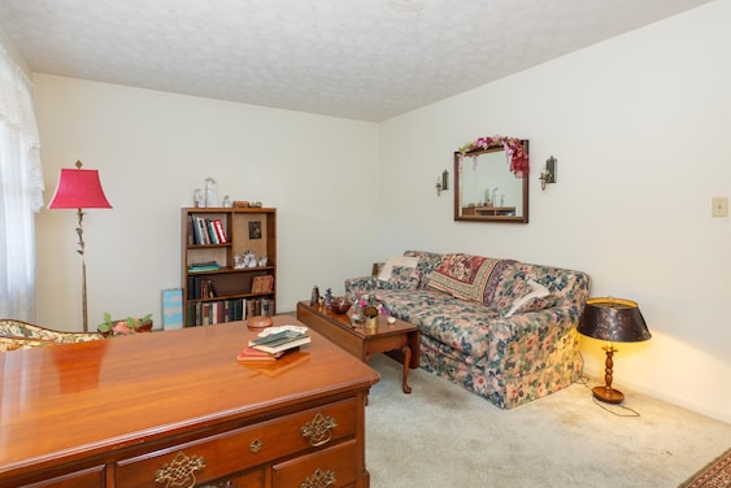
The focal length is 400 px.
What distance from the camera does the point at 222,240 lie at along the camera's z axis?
4351 millimetres

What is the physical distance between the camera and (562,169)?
10.6 feet

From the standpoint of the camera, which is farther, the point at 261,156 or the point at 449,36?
the point at 261,156

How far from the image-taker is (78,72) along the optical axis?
375cm

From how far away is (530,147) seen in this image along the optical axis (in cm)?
349

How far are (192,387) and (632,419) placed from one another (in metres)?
2.54

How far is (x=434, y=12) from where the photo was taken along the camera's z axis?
252cm

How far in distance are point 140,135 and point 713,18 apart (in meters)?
4.82

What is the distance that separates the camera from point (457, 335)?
9.06ft

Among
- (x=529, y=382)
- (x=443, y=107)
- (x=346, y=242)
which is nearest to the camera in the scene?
(x=529, y=382)

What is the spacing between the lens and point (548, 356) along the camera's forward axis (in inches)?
109

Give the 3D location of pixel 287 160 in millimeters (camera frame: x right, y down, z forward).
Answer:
(-950, -1033, 4997)

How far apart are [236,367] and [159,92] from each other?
13.0 ft

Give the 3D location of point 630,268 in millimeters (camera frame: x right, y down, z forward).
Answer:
(1896, 171, 2813)

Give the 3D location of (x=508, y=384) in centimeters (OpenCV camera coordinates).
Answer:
(91, 89, 255)

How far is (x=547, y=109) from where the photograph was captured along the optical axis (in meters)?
3.32

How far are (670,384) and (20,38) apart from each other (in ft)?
17.0

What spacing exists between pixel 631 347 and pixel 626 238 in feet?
2.56

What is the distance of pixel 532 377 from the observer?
106 inches

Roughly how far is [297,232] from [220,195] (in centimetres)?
102

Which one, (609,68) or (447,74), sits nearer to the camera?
(609,68)

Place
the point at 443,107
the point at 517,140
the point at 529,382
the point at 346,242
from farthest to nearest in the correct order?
1. the point at 346,242
2. the point at 443,107
3. the point at 517,140
4. the point at 529,382

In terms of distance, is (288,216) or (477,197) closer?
(477,197)
